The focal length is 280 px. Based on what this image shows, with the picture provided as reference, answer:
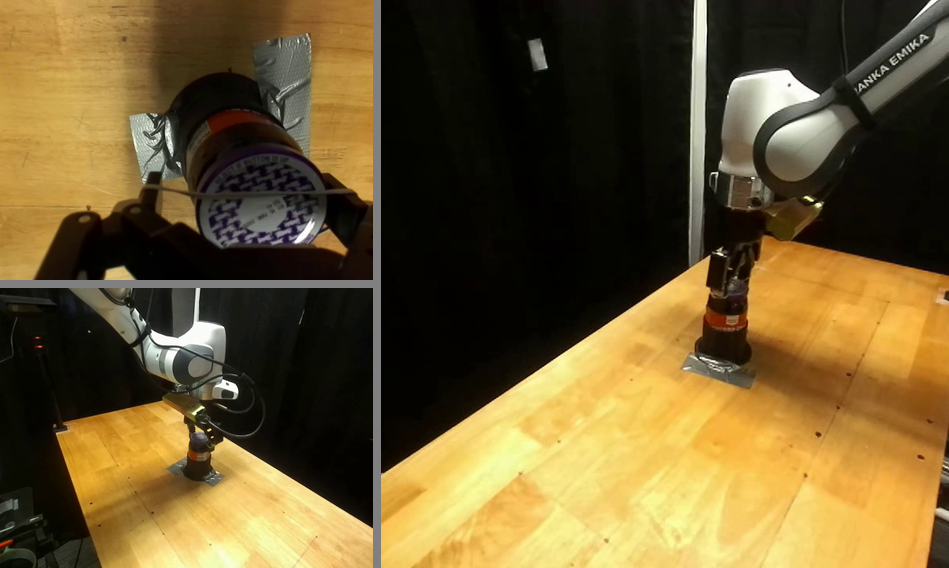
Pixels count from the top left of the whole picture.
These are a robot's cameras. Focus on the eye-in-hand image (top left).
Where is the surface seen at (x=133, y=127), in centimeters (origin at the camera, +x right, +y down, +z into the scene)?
(-4.9, -1.1, 26.3)

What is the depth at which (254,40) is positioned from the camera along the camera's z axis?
0.778ft

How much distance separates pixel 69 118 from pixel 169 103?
0.091 metres

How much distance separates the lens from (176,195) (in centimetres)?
29.0

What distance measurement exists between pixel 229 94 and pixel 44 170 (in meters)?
0.191

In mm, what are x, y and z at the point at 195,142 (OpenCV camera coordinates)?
(6, 1, 182)

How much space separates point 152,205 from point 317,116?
0.659ft

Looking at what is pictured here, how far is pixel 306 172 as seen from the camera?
0.141 meters

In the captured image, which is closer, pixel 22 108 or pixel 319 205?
pixel 319 205

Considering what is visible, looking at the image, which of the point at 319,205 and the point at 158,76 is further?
the point at 158,76

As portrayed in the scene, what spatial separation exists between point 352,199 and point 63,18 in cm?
23.4

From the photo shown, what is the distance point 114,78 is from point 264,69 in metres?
0.130

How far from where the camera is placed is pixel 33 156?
0.889 feet

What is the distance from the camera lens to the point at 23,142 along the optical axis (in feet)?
0.871

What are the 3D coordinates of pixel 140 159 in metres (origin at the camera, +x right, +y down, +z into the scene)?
(-0.044, 0.019, 0.274)

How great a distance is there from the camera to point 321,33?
0.775ft

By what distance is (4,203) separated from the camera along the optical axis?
0.946ft

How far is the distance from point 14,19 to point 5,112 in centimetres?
8.0

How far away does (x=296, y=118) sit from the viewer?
0.859 feet

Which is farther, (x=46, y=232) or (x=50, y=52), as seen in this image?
(x=46, y=232)

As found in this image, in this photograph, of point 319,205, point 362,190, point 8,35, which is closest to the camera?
point 319,205

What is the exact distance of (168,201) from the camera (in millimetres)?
293

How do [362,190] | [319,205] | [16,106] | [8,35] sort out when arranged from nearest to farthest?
1. [319,205]
2. [8,35]
3. [16,106]
4. [362,190]
